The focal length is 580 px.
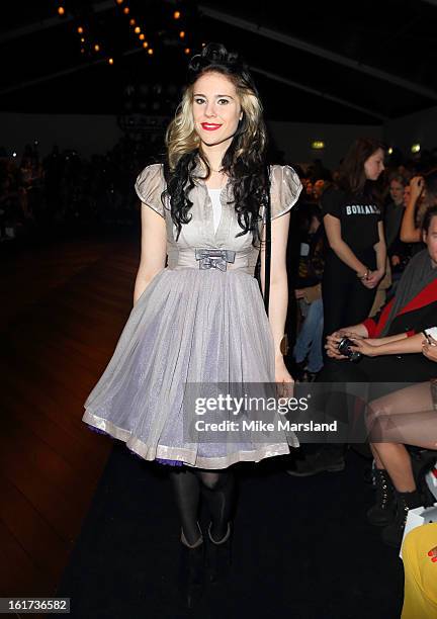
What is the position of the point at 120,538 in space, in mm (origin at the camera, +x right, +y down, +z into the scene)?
(-366, 860, 2164)

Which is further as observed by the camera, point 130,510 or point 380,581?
point 130,510

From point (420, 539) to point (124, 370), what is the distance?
1009 mm

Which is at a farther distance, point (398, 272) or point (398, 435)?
point (398, 272)

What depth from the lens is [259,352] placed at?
180 cm

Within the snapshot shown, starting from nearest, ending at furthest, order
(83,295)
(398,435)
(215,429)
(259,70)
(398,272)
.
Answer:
(215,429) → (398,435) → (398,272) → (83,295) → (259,70)

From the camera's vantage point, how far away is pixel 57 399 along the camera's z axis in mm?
3395

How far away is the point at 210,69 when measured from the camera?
1.80m

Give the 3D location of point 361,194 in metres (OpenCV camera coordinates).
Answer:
(0.85, -0.68, 3.41)

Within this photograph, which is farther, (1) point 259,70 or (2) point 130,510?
(1) point 259,70

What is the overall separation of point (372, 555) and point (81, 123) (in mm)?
18130

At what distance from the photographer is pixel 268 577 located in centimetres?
199

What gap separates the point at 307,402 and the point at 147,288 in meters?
1.17

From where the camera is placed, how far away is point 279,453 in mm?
1741

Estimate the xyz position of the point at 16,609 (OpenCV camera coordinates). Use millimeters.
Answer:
(-636, 946, 1818)

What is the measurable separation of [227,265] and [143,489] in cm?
120

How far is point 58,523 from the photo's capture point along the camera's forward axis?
2.26 meters

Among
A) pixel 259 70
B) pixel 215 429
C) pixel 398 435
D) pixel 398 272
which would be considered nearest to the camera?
pixel 215 429

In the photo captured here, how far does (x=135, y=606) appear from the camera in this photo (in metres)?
1.83

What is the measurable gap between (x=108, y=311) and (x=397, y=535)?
3783 millimetres

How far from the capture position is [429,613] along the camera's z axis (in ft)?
4.99

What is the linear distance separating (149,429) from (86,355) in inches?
101

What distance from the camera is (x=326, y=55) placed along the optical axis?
44.8ft
